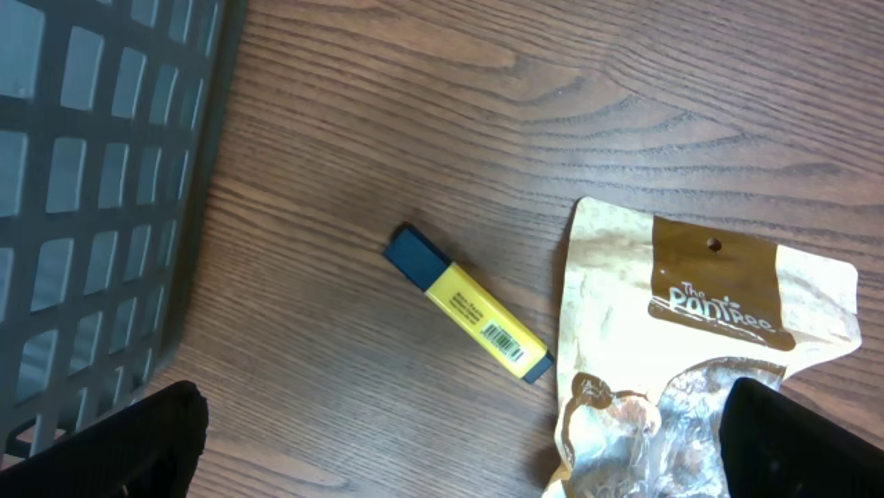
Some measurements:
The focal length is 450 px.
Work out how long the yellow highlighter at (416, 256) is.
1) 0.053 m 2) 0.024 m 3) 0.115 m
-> 3)
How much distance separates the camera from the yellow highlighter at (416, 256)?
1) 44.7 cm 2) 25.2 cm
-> 2)
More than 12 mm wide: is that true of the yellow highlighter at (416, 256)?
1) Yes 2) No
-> 1)
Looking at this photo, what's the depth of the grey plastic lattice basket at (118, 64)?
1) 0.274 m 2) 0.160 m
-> 2)
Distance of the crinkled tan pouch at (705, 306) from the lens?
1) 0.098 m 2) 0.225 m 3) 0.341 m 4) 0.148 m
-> 2)
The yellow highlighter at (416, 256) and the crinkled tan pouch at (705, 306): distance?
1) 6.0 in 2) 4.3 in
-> 1)
